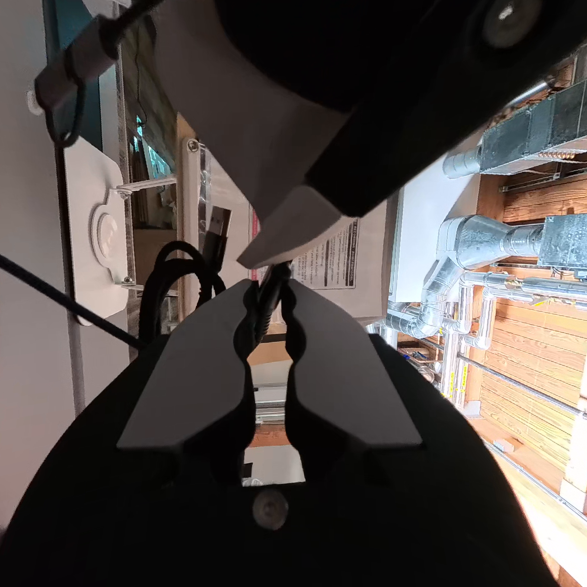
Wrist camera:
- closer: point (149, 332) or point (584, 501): point (149, 332)
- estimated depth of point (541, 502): 7 feet
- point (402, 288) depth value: 10 feet
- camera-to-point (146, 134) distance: 10 feet
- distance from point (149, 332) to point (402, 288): 10 feet
